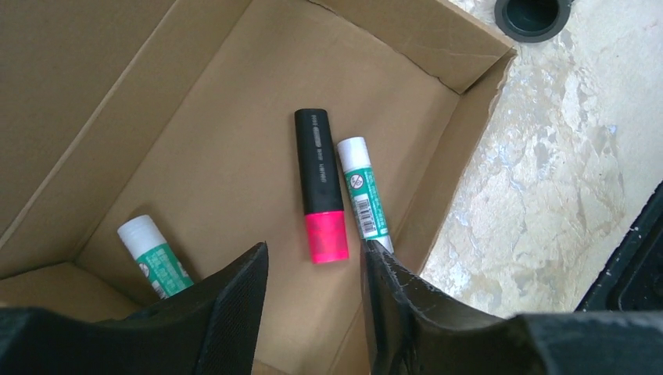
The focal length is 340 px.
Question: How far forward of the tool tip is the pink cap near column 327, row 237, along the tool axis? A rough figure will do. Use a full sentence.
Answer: The approach depth from the fingertips to the pink cap near column 327, row 237 is about 4 cm.

